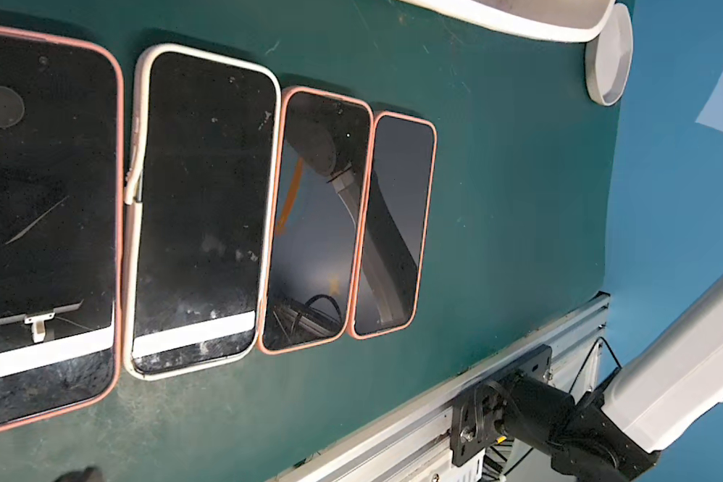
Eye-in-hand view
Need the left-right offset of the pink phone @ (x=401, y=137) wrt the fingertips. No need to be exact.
The sideways correction needed to align the end effector with the pink phone @ (x=401, y=137) is 42 mm to the right.
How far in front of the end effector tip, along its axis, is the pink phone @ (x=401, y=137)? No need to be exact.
In the pointing direction, the distance still to close between the jaws and the pink phone @ (x=401, y=137) is 263 mm.
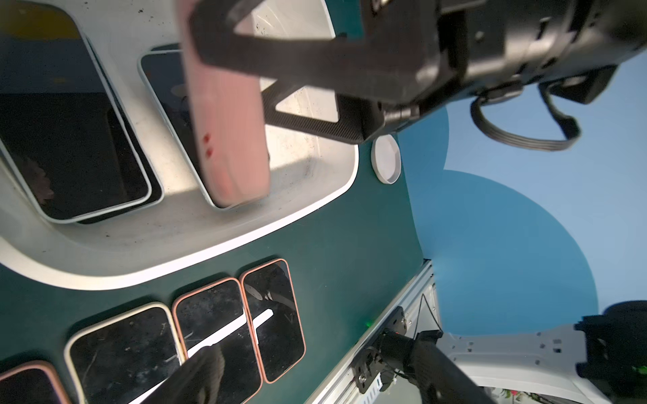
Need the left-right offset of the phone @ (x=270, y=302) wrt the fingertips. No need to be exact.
The sideways correction needed to align the end effector with the phone @ (x=270, y=302) is 68 mm to the left.
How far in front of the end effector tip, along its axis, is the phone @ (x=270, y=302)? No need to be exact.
In the pointing direction, the distance still to close between the jaws and the phone @ (x=270, y=302) is 167 mm.
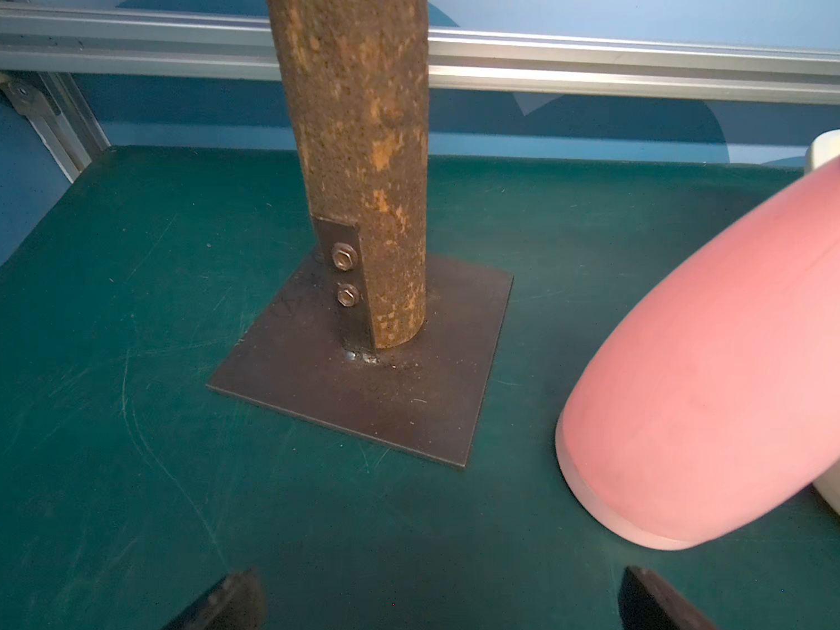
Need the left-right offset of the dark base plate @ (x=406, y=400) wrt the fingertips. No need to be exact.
The sideways correction needed to align the end effector with the dark base plate @ (x=406, y=400) is 19 mm to the left.
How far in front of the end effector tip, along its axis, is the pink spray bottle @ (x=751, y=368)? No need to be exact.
In the pointing direction, the distance still to close between the jaws and the pink spray bottle @ (x=751, y=368) is 25 mm.
